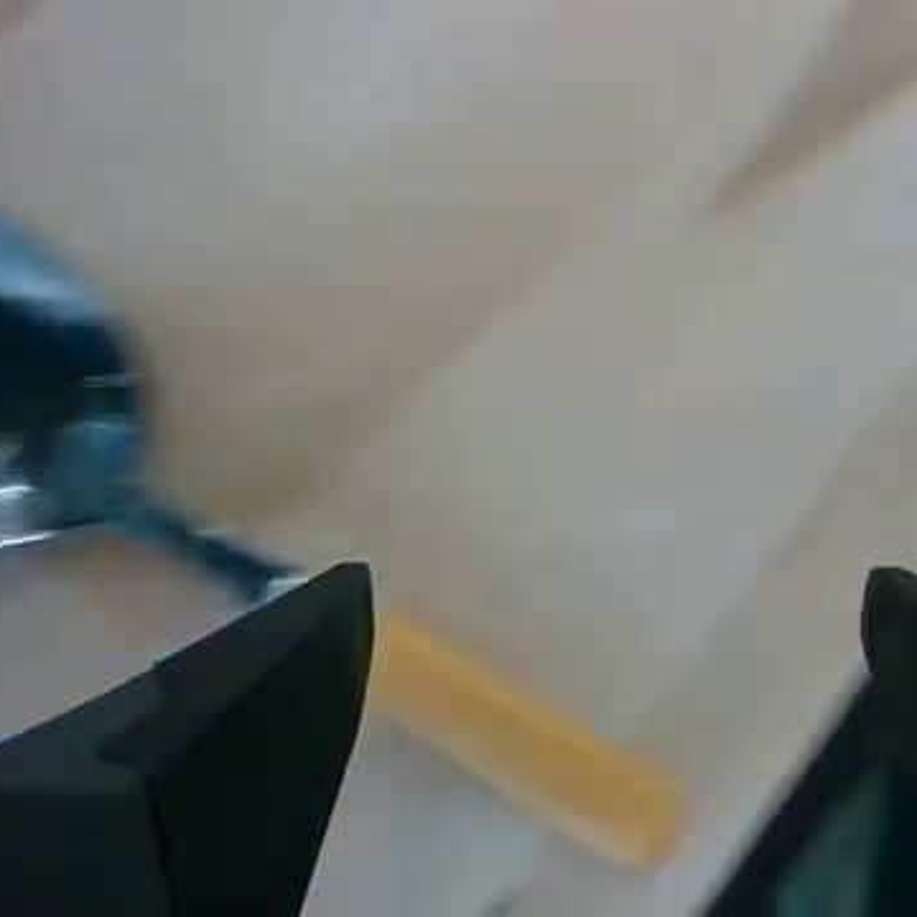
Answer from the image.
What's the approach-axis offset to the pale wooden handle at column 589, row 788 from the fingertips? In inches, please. 1.8
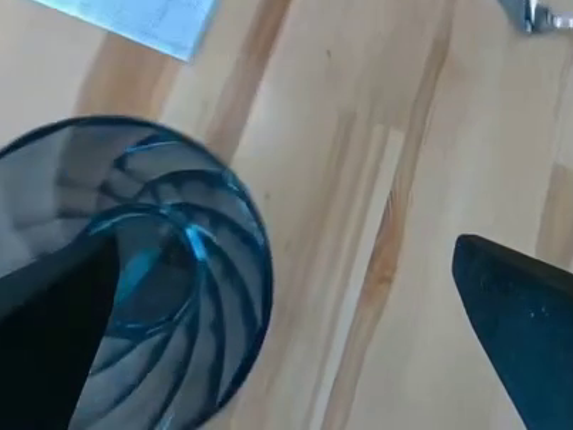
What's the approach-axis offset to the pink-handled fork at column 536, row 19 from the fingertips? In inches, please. 8.3
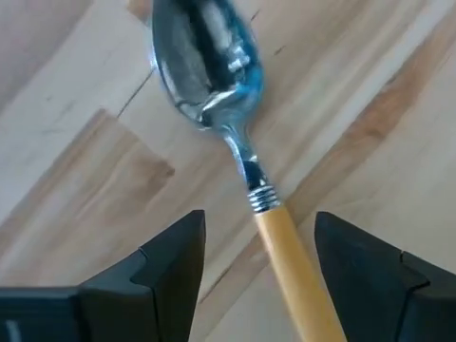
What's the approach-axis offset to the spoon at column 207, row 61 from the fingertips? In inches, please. 1.4
